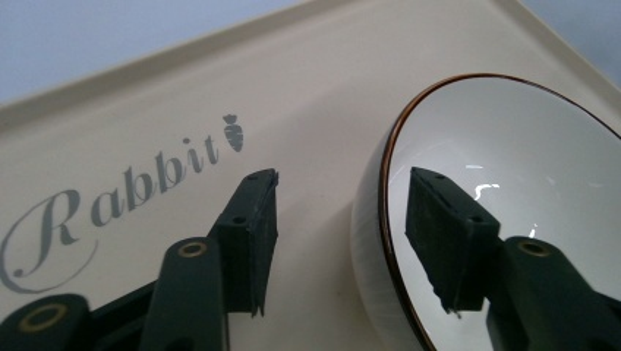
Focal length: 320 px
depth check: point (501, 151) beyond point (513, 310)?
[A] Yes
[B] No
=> [A]
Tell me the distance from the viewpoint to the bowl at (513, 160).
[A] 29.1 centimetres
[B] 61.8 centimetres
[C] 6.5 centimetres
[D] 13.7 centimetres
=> [D]
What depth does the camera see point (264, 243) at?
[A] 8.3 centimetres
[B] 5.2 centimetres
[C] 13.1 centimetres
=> [A]
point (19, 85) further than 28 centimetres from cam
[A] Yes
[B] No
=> [B]
